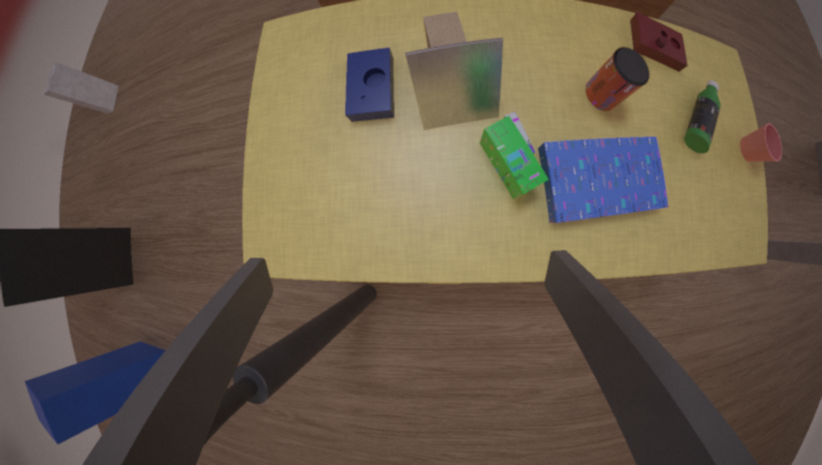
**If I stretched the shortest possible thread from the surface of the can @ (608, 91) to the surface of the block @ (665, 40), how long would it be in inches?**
4.7 inches

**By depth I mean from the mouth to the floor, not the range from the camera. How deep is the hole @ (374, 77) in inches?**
0.8 inches

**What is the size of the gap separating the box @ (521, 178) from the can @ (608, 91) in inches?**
6.9 inches

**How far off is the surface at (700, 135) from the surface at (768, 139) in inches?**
10.5 inches

